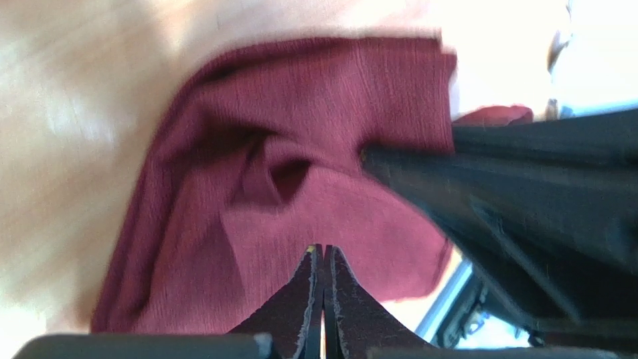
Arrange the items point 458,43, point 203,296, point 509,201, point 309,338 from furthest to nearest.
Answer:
point 458,43
point 203,296
point 509,201
point 309,338

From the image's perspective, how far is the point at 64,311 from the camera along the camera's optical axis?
13.3 centimetres

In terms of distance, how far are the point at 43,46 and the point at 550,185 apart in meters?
0.130

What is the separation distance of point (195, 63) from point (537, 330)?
0.454ft

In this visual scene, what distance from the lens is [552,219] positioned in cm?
10.3

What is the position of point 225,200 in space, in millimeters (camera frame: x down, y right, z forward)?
(8, -34, 156)

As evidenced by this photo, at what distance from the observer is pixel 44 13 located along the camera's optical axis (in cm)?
10.8

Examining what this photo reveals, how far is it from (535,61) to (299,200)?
0.343m

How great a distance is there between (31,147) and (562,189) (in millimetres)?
134

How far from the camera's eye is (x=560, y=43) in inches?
18.80

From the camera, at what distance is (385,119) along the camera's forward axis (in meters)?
0.128

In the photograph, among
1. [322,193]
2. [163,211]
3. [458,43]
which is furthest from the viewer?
[458,43]

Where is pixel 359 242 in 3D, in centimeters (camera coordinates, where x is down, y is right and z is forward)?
(3.7, 2.4, 25.5)

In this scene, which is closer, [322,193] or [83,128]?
[83,128]

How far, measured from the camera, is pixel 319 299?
0.313 ft

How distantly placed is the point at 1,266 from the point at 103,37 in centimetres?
6.7

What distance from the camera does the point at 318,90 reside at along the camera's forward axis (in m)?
0.127

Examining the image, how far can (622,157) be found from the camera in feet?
0.331

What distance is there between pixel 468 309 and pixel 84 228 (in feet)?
1.432

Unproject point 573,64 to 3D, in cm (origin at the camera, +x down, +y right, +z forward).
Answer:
(-14.4, 32.1, 54.5)

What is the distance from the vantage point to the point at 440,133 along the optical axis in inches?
4.86

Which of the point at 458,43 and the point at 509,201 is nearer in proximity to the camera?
the point at 509,201

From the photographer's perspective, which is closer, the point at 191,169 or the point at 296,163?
the point at 191,169
